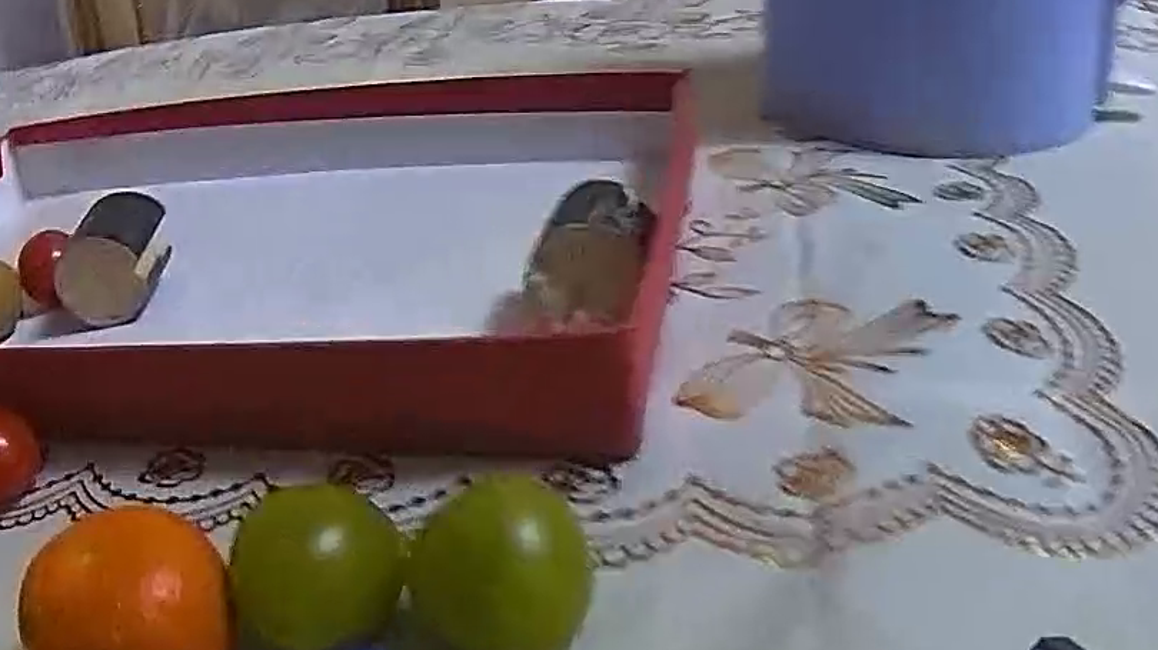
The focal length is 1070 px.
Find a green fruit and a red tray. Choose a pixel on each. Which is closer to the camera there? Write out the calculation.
Green fruit: at (503, 569), depth ≈ 18.0 cm
Red tray: at (352, 233), depth ≈ 35.5 cm
Comparison: 18.0 < 35.5
Closer to the camera: green fruit
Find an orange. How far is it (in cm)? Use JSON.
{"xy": [122, 615], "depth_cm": 16.5}
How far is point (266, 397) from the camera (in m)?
0.239
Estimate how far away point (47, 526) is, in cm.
22.8
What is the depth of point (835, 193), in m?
0.373
